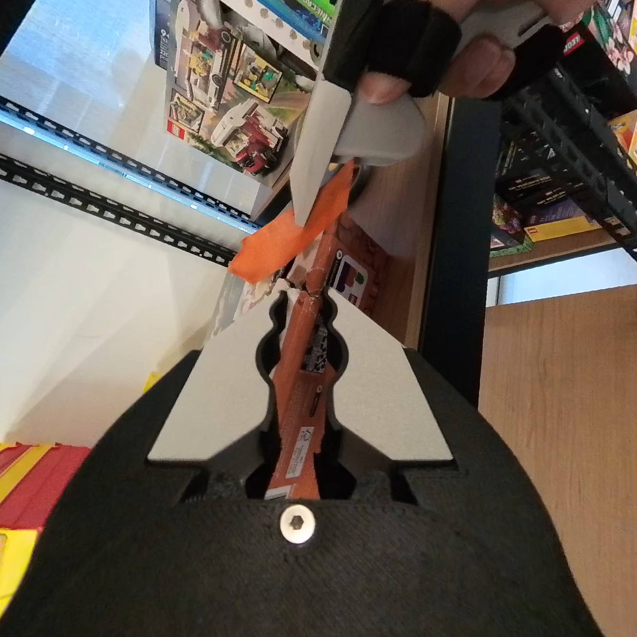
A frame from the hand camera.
Question: Which is the more faraway one, the spot at pixel (49, 218) or the spot at pixel (318, 345)?
A: the spot at pixel (318, 345) B: the spot at pixel (49, 218)
Answer: B

Question: Is it the spot at pixel (74, 289) or the spot at pixel (439, 434) that's farther from the camera?
A: the spot at pixel (439, 434) B: the spot at pixel (74, 289)
Answer: B

Question: Can you tell how far the spot at pixel (48, 296) is from the camera?
A: 55.8 centimetres B: 105.4 centimetres
Answer: A

Question: From where this photo was taken, how far away is the spot at pixel (229, 160)?
A: 57.6 centimetres B: 112.0 centimetres C: 29.6 centimetres D: 15.2 centimetres
Answer: A

Question: please estimate depth for the spot at pixel (636, 383)
A: 22.3 centimetres B: 46.0 centimetres C: 196.5 centimetres D: 95.1 centimetres
Answer: B

